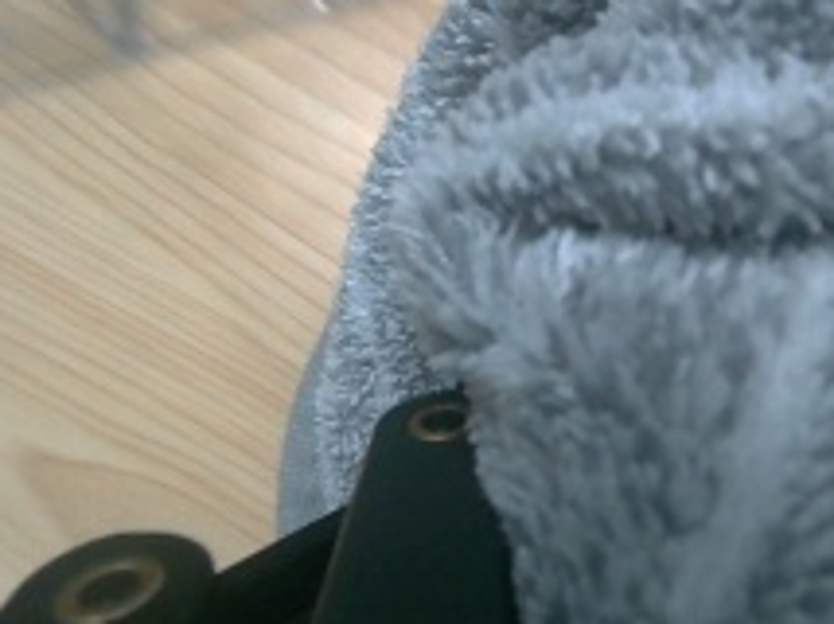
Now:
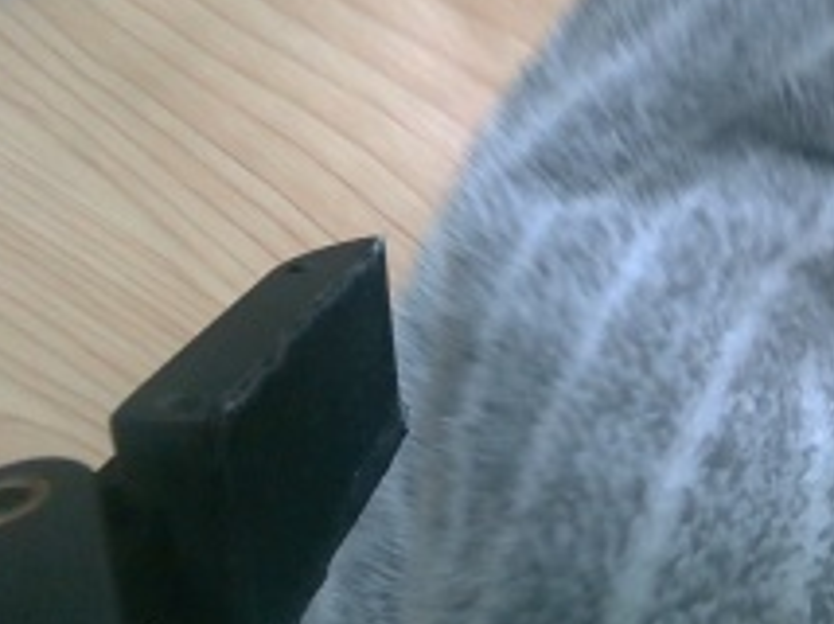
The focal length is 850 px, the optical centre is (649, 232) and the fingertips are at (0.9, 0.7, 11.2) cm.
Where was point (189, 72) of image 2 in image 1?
[238, 154]
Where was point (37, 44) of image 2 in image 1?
[95, 132]
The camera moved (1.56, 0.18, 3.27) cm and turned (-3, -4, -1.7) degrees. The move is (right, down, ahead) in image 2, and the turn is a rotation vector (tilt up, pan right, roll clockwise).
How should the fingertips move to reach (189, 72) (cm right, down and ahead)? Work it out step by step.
In image 1: (238, 154)
Lens distortion: small
Corrected for the turn = (238, 154) rotated by (3, 4, 1.7) degrees = (310, 101)
Disparity in x = 310 - 189 = 121 px
Pixels from centre = 310 - 649 = -339 px
Depth = (focal length * move right - pixels from centre * move ahead) / disparity = (850 * 1.56 - (-339) * 3.27) / 121 = (1326 - (-1108.53)) / 121 = 2434.53 / 121 = 20.1 cm
Right of the camera = (x - centre x) * depth / focal length = (189 - 649) * 20.1 / 850 = -10.9 cm
Down from the camera = (y - centre y) * depth / focal length = (72 - 232) * 20.1 / 850 = -3.8 cm
From the fingertips = (right, down, depth) - fingertips = (-10.9, -3.8, 20.1) - (0.9, 0.7, 11.2) = (-11.8, -4.5, 8.9) cm
Between the fingers? no
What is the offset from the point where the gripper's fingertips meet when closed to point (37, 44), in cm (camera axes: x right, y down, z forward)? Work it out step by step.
In image 1: (95, 132)
Lens distortion: small
Corrected for the turn = (95, 132) rotated by (3, 4, 1.7) degrees = (176, 77)
Disparity in x = 176 - 37 = 139 px
Pixels from centre = 176 - 649 = -473 px
Depth = (focal length * move right - pixels from centre * move ahead) / disparity = (850 * 1.56 - (-473) * 3.27) / 139 = (1326 - (-1546.71)) / 139 = 2872.71 / 139 = 20.7 cm
Right of the camera: about -15.1 cm
Down from the camera: about -4.6 cm
From the fingertips = (right, down, depth) - fingertips = (-15.1, -4.6, 20.7) - (0.9, 0.7, 11.2) = (-16.0, -5.3, 9.5) cm
Between the fingers? no
